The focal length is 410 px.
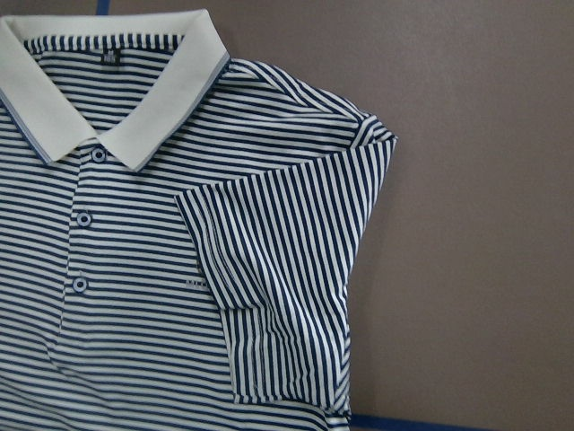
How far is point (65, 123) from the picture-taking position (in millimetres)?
313

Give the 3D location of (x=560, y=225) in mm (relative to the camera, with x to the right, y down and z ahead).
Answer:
(195, 8, 295)

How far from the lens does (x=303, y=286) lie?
29.4 cm

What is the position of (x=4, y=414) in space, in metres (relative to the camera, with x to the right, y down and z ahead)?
(-0.212, 0.149, 0.306)

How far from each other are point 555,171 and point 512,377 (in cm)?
15.0

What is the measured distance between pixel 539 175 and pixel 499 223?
4.5 centimetres

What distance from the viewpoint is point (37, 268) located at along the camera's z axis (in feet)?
1.025

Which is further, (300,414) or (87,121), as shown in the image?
(87,121)

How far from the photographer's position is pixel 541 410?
0.289 metres

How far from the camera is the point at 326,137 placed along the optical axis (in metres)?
0.300

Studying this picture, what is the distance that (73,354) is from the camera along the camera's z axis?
0.305 metres

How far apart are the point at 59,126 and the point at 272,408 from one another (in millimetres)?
261

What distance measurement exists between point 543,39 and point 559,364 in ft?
0.767

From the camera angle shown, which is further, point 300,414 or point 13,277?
point 13,277

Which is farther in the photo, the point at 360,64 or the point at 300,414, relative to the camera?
the point at 360,64

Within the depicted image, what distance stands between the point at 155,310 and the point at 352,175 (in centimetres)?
17.4

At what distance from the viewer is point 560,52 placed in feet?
0.991

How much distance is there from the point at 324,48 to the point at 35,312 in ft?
0.964

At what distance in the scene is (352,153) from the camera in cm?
29.3

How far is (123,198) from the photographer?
31.1 centimetres

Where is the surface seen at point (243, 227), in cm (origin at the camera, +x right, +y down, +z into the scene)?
(-3.3, 1.0, 30.2)
